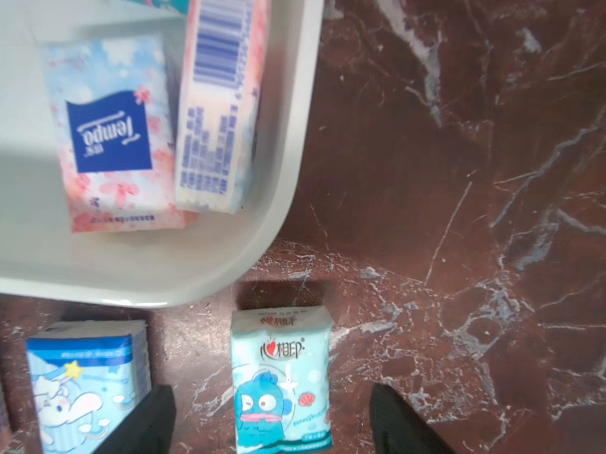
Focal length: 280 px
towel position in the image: No towel visible
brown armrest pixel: Not in the image
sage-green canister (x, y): No sage-green canister visible
